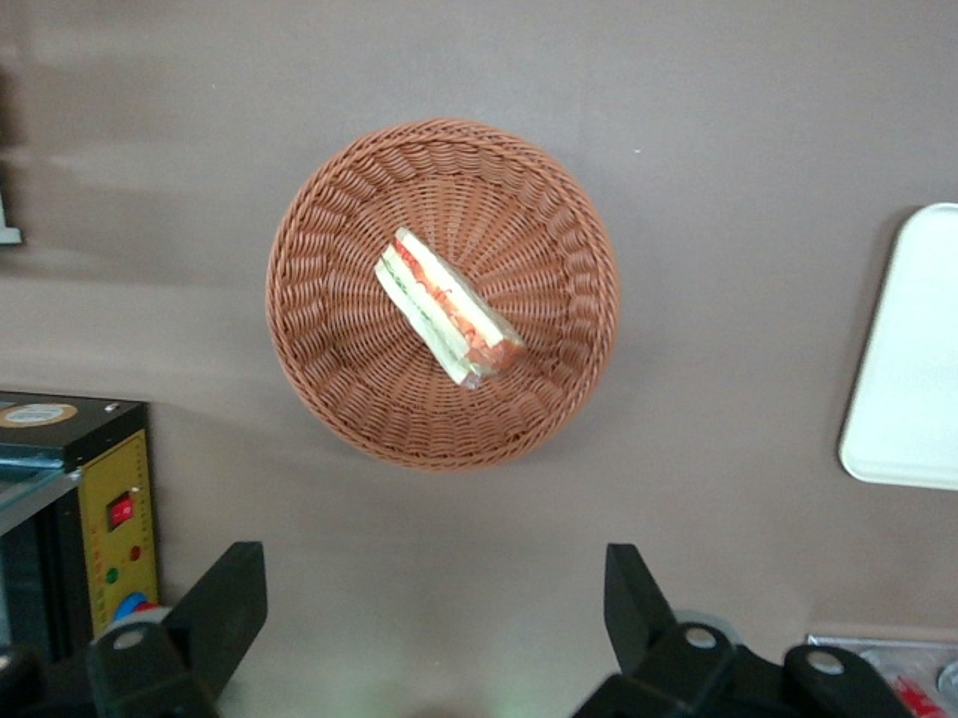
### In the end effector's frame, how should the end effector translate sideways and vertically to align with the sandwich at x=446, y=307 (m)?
Left by 0.014 meters, then up by 0.050 meters

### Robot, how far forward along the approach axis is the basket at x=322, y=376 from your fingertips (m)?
0.361 meters

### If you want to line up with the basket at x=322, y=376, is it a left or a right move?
Left

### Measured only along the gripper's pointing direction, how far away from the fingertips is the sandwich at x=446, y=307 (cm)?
29.0 centimeters

